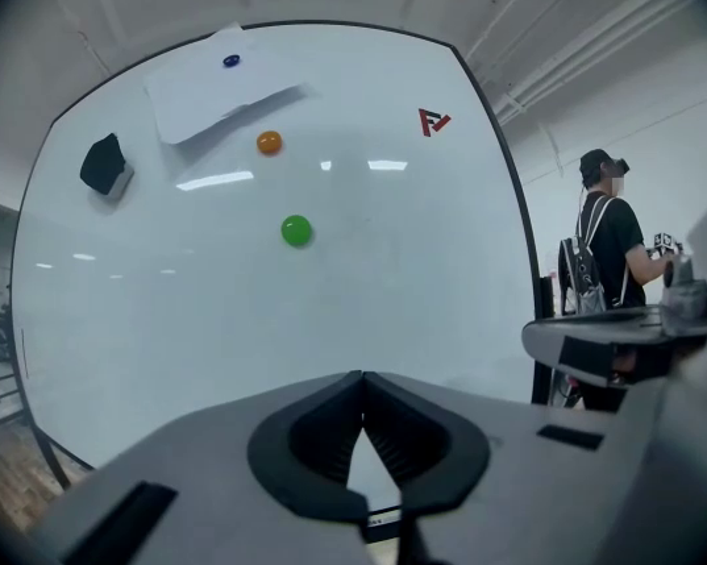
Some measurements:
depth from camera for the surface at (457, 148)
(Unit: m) 0.238 metres
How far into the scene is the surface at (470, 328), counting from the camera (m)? 0.225 metres
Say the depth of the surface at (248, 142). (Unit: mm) 197 millimetres
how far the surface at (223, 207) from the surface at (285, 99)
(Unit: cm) 17.5 centimetres
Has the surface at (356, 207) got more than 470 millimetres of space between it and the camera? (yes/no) No
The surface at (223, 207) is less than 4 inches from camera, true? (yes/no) No
